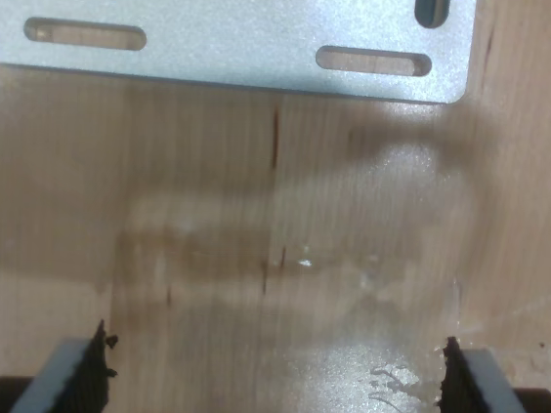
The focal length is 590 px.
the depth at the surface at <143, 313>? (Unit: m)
Depth: 0.174 m.

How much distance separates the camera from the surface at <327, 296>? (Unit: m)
Close to 0.176 m.

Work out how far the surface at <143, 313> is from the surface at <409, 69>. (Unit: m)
I'd say 0.103 m.

